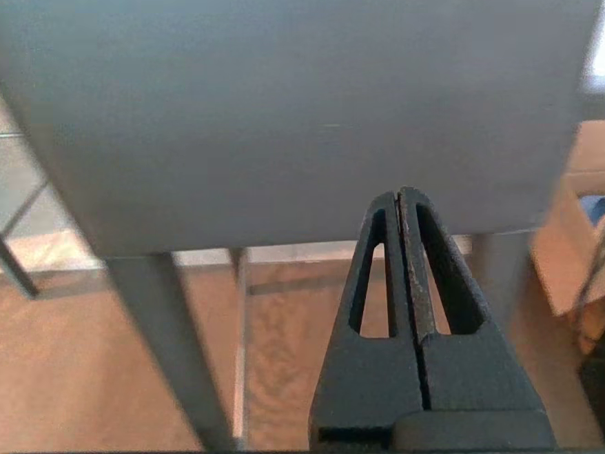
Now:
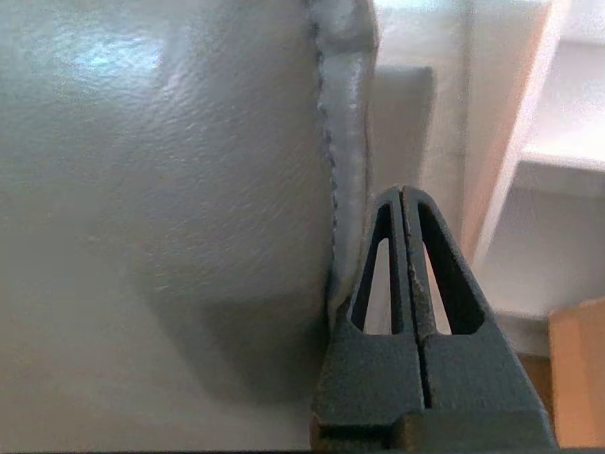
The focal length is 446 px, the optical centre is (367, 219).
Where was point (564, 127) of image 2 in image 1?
hidden
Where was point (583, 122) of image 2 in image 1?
hidden
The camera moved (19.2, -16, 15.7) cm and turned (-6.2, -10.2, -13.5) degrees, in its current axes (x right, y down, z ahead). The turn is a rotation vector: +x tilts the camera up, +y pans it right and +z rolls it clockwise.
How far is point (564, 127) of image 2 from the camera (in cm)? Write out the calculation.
Match in image 1: hidden, so can't triangulate
Estimated depth ≈ 52.6 cm
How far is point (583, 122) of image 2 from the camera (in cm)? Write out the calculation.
Match in image 1: hidden, so can't triangulate
Estimated depth ≈ 52.9 cm
